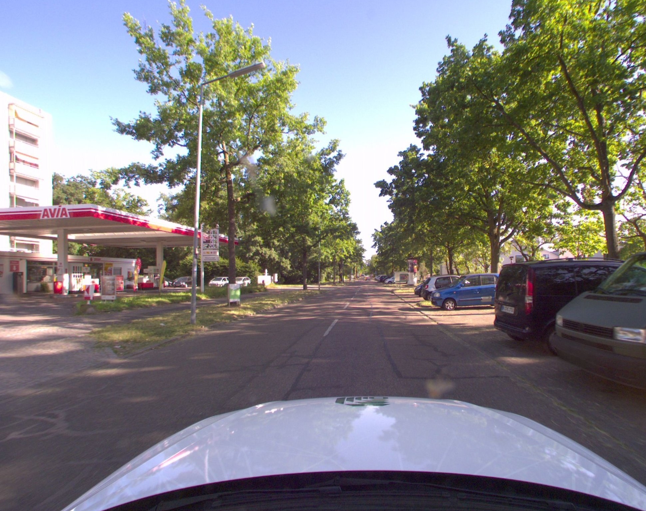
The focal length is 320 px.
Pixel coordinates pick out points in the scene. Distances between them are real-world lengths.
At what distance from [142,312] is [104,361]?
9201 mm

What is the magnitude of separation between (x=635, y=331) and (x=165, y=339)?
995 cm

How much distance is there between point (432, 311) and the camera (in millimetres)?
13105

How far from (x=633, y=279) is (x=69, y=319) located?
17089 mm

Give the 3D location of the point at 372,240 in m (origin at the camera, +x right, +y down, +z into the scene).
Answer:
(10.06, -2.86, 63.37)

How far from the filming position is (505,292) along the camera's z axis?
21.1 feet

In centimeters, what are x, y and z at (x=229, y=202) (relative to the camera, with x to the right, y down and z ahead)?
(-453, -258, 1694)

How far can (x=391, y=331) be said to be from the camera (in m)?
8.59

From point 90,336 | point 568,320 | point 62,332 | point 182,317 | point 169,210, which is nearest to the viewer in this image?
point 568,320

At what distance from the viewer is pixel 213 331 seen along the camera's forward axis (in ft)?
35.3

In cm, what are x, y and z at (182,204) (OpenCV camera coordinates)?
(-685, -245, 1706)

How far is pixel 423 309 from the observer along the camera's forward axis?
1402 centimetres

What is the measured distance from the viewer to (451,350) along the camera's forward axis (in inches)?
246

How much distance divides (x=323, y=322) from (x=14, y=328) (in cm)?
969

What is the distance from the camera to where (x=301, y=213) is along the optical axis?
30122 mm

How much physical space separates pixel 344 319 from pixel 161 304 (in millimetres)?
12717

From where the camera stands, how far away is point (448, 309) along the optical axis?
13.5 metres

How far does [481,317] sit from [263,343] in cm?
755

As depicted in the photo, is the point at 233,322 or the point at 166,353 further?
the point at 233,322

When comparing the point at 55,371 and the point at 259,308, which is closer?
the point at 55,371

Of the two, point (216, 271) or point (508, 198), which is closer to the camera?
point (508, 198)

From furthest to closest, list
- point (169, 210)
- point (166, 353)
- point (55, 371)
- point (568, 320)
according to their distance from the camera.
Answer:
point (169, 210) → point (166, 353) → point (55, 371) → point (568, 320)

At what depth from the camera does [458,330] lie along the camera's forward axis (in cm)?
843
